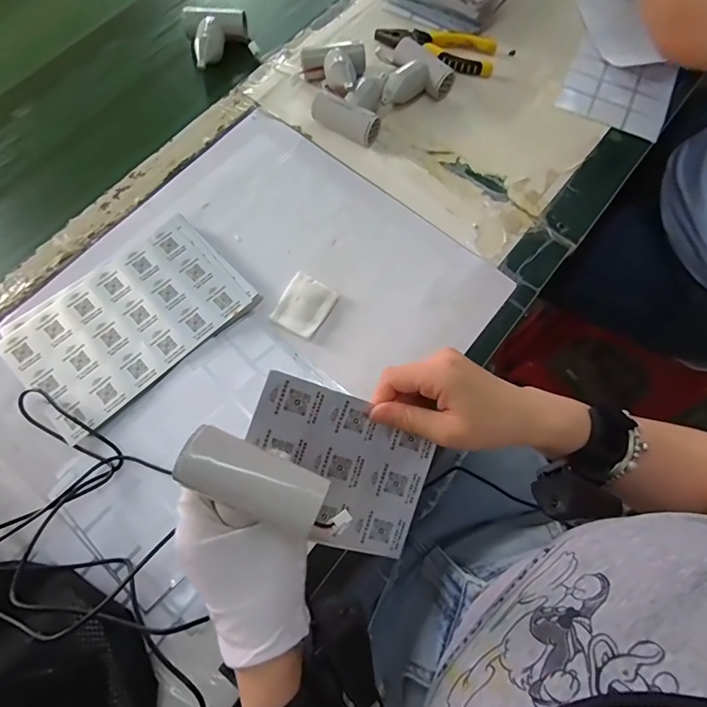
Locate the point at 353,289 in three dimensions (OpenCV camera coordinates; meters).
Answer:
(0.000, -0.068, 0.459)

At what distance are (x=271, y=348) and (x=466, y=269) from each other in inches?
8.81

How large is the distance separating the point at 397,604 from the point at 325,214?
1.470 ft

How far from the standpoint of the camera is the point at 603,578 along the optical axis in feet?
0.773

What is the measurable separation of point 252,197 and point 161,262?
0.417 ft

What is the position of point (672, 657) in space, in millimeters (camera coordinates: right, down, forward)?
(144, 137, 195)

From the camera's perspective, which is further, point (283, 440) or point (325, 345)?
point (325, 345)

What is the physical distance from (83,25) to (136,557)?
82.0cm

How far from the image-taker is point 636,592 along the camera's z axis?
0.218 meters

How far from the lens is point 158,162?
49.9 cm

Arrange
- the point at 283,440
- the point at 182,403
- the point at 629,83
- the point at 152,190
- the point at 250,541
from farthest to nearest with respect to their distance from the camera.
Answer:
the point at 629,83 > the point at 152,190 > the point at 182,403 > the point at 283,440 > the point at 250,541

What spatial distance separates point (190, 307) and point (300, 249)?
0.132 meters

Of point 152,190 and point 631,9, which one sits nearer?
point 152,190

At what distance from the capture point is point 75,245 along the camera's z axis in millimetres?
464

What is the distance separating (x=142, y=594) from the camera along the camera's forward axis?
1.181ft

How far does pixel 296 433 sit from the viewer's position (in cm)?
28.8

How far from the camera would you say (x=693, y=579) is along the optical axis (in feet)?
0.682

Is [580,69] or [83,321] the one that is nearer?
[83,321]

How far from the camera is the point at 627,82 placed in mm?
541

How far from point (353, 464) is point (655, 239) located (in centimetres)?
55.3

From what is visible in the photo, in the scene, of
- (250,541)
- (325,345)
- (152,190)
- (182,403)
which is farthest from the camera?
(152,190)

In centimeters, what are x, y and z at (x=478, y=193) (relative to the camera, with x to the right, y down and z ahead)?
(14.2, -18.3, 49.3)

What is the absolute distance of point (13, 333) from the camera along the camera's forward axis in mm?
415
